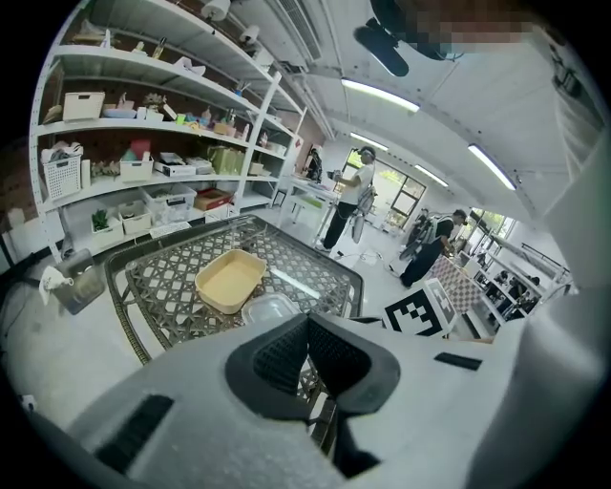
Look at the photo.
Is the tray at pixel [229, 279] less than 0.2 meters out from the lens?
No.

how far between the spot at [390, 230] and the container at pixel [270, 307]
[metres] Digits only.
5.92

